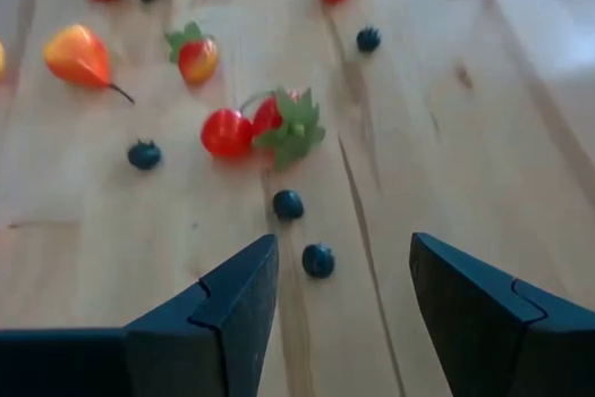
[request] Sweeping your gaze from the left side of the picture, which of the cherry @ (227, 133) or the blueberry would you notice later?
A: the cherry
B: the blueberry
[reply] B: the blueberry
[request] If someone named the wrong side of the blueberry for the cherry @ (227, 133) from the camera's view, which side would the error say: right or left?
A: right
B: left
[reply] A: right
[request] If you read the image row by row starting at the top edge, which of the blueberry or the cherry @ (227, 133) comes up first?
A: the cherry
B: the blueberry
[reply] A: the cherry
